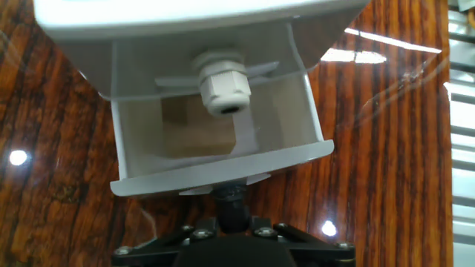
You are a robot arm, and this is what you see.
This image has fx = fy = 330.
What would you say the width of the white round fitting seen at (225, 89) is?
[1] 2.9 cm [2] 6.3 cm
1
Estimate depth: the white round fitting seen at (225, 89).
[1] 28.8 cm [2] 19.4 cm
2
